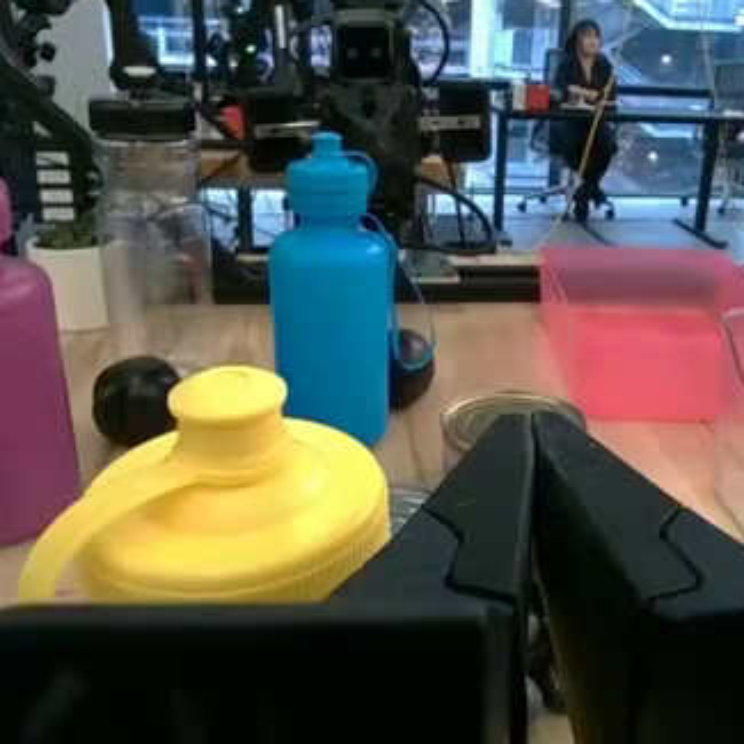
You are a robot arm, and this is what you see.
The cap located at 330,179 is roughly 4.9 cm across.
The cap located at 330,179 appears at a camera distance of 42.0 cm.
